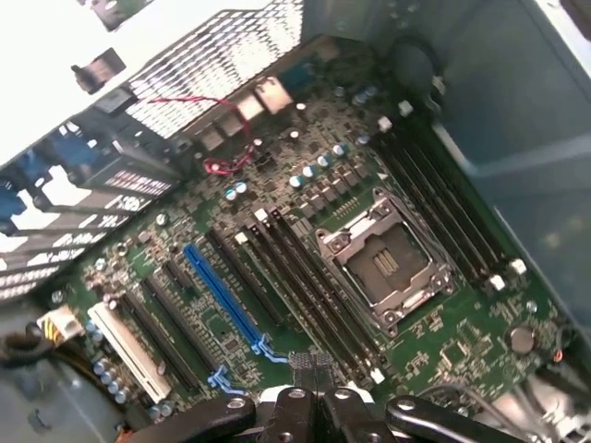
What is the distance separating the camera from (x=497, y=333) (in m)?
0.290

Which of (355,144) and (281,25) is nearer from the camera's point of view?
(281,25)

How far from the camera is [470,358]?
28.9 centimetres

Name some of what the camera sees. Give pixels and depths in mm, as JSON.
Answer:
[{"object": "motherboard", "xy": [305, 185], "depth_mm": 285}, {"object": "processor socket", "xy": [383, 263], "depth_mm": 286}]

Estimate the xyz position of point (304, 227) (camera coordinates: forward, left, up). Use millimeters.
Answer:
(285, -7, -1)

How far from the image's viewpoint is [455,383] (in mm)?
274

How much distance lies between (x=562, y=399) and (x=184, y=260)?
33.6 cm

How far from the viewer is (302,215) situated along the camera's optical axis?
28.5cm

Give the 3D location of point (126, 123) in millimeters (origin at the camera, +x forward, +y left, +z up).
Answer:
(192, 89, 55)

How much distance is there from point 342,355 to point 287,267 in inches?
3.20

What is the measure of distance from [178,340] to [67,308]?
8.9 cm

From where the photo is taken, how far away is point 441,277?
0.283 meters

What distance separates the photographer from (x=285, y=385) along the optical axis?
284mm

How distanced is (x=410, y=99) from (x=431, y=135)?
0.033 metres

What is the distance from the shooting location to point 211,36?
0.173 m

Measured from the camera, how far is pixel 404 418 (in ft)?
0.275

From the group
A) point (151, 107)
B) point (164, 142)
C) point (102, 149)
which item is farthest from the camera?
point (164, 142)

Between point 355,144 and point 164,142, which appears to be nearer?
point 164,142
